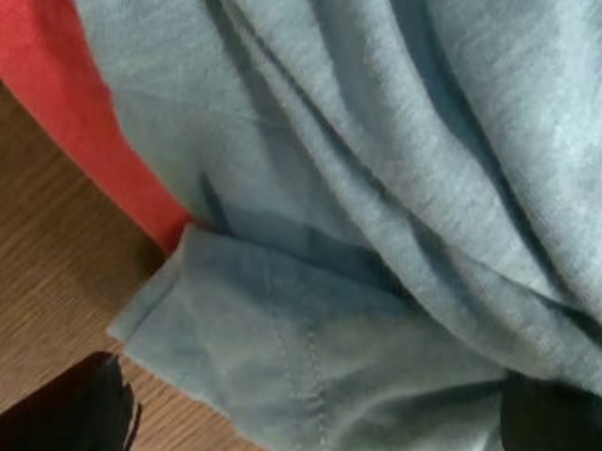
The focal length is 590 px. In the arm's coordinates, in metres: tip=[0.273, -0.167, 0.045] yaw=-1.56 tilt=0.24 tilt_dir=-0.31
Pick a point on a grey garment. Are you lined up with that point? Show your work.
Grey garment: at (503, 71)
Spot straight below the gripper: (310, 366)
Offset right in the image ≈ 0.025 m
Offset up in the image ≈ 0.051 m
Image right, in the arm's axes = (cos(yaw), sin(yaw)) = (cos(-1.56), sin(-1.56)) = (0.011, -1.000)
Image up, in the arm's axes = (-sin(yaw), cos(yaw)) = (1.000, 0.011)
Move = offset right * image right + offset up * image up = 0.025 * (0.011, -1.000) + 0.051 * (1.000, 0.011) = (0.051, -0.024) m
Target = tip + move = (0.273, -0.167) + (0.051, -0.024) = (0.324, -0.191) m
Distance to move = sqrt(0.051^2 + (-0.024)^2) = 0.056 m
Lined up (within 0.02 m)? 0.056 >= 0.02, so no
